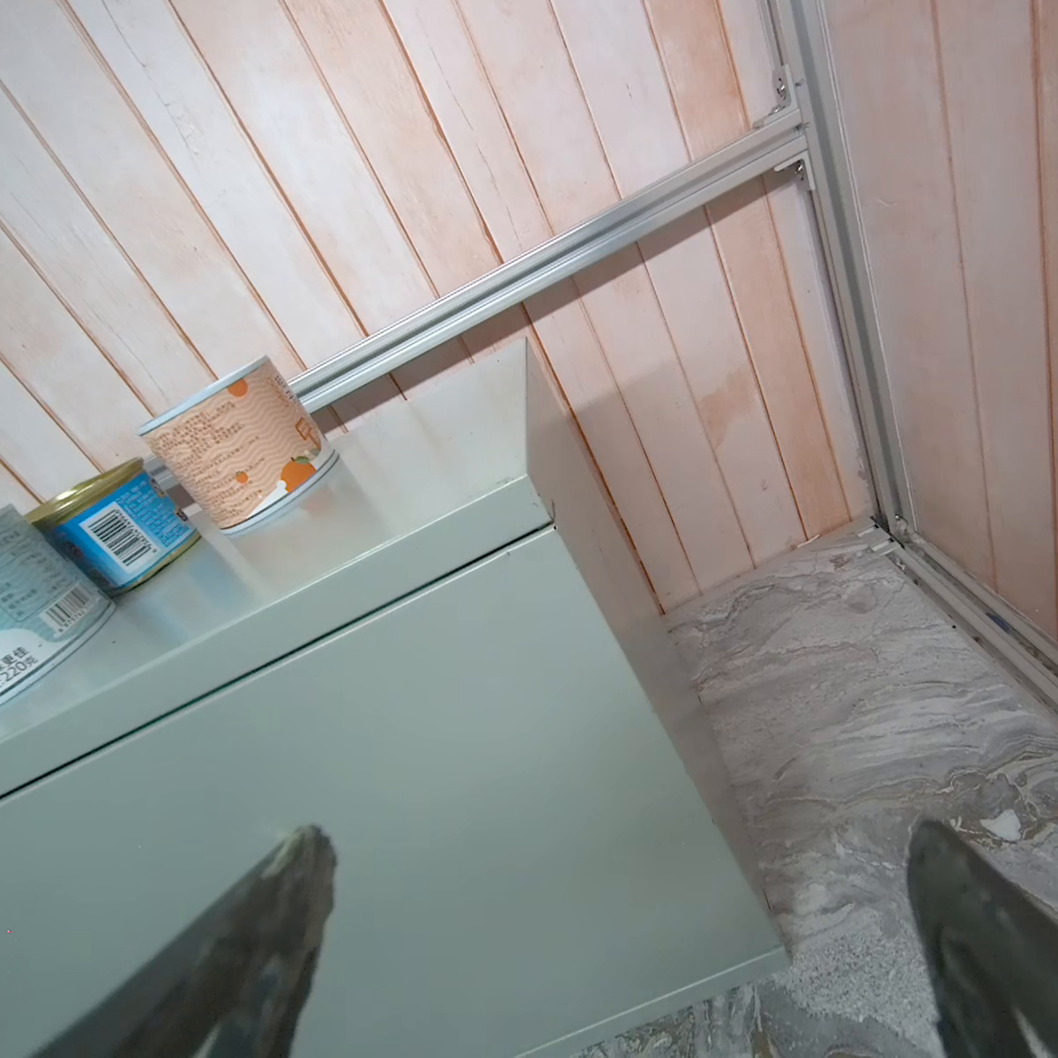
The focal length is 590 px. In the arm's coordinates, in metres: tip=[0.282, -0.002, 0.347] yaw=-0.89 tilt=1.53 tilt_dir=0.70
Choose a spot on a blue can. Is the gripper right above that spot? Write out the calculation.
Blue can: at (112, 523)
Going straight down, the gripper lands: below the picture
Error right in the picture ≈ -0.258 m
Error up in the picture ≈ 0.213 m
Picture right, in the arm's axes = (cos(yaw), sin(yaw)) = (cos(-0.89), sin(-0.89)) = (0.629, -0.777)
Picture up, in the arm's axes = (-sin(yaw), cos(yaw)) = (0.777, 0.629)
Move = error right * picture right + error up * picture up = -0.258 * (0.629, -0.777) + 0.213 * (0.777, 0.629) = (0.003, 0.334) m
Goal = tip + move = (0.282, -0.002) + (0.003, 0.334) = (0.285, 0.332) m
Distance to move = sqrt(0.003^2 + 0.334^2) = 0.334 m
Lined up (within 0.02 m)? 0.334 >= 0.02, so no
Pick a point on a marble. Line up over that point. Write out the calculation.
Marble: at (876, 729)
Going straight down, the gripper lands: below the picture
Error right in the picture ≈ 0.078 m
Error up in the picture ≈ 0.266 m
Picture right, in the arm's axes = (cos(yaw), sin(yaw)) = (cos(-0.89), sin(-0.89)) = (0.629, -0.777)
Picture up, in the arm's axes = (-sin(yaw), cos(yaw)) = (0.777, 0.629)
Move = error right * picture right + error up * picture up = 0.078 * (0.629, -0.777) + 0.266 * (0.777, 0.629) = (0.256, 0.107) m
Goal = tip + move = (0.282, -0.002) + (0.256, 0.107) = (0.538, 0.105) m
Distance to move = sqrt(0.256^2 + 0.107^2) = 0.277 m
Lined up before moving (within 0.02 m)? 0.277 >= 0.02, so no
